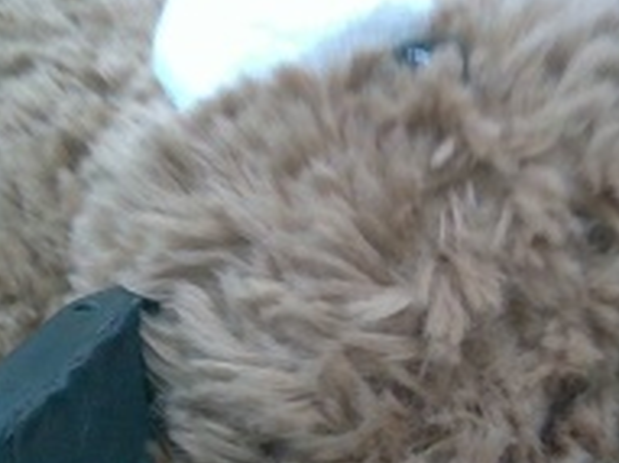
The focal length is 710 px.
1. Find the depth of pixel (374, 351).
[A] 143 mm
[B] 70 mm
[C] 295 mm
B
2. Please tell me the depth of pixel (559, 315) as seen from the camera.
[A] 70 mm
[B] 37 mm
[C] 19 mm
A
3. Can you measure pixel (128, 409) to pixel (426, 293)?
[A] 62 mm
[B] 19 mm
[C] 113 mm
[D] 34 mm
D
